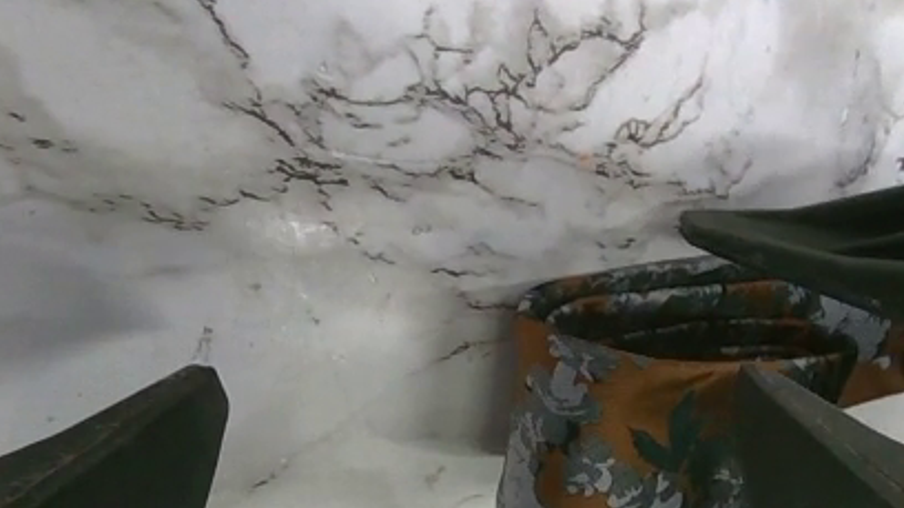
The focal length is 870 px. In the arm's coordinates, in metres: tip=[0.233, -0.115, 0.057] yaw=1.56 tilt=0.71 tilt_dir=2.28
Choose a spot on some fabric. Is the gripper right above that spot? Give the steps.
Fabric: at (621, 462)
Going straight down, the gripper lands at: (366, 287)
Gap right in the picture ≈ 0.035 m
Gap up in the picture ≈ -0.033 m
Picture right, in the arm's axes = (cos(yaw), sin(yaw)) = (cos(1.56), sin(1.56)) = (0.011, 1.000)
Picture up, in the arm's axes = (-sin(yaw), cos(yaw)) = (-1.000, 0.011)
Move = gap right × picture right + gap up × picture up = 0.035 × (0.011, 1.000) + (-0.033) × (-1.000, 0.011) = (0.033, 0.035) m
New position = tip + move = (0.233, -0.115) + (0.033, 0.035) = (0.266, -0.080) m
Distance to move = √(0.033² + 0.035²) = 0.048 m
Lined up (within 0.02 m)? 0.048 ≥ 0.02, so no
